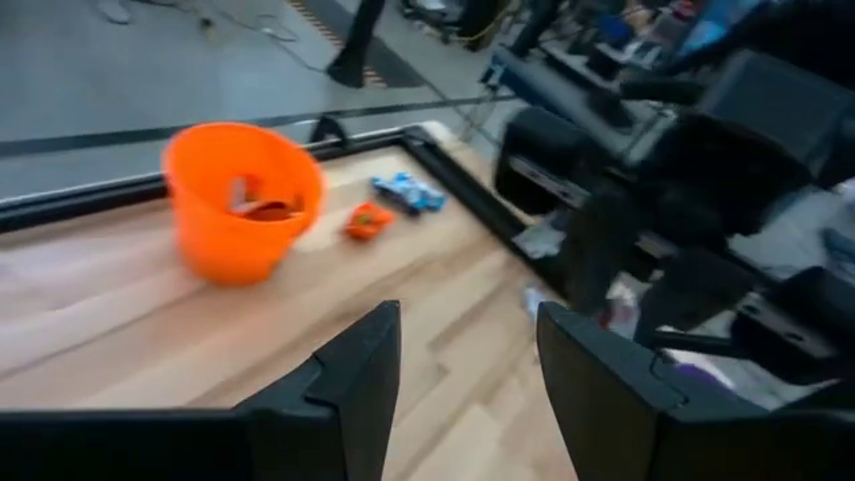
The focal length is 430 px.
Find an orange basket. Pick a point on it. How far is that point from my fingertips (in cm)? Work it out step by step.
Where the fingertips would meet: at (471, 320), depth ≈ 11.0 cm
Orange basket: at (223, 154), depth ≈ 45.5 cm
Ahead = object depth - fingertip depth = 45.5 - 11.0 = 34.5 cm
Right of the fingertips ≈ -23.0 cm
Down from the fingertips ≈ -11.4 cm
Total distance = √(ahead² + right² + down²) = √(34.5² + (-23.0)² + (-11.4)²) = 43.0 cm
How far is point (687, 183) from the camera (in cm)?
20.0
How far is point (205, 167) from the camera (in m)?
0.443
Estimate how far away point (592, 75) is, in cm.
117.6
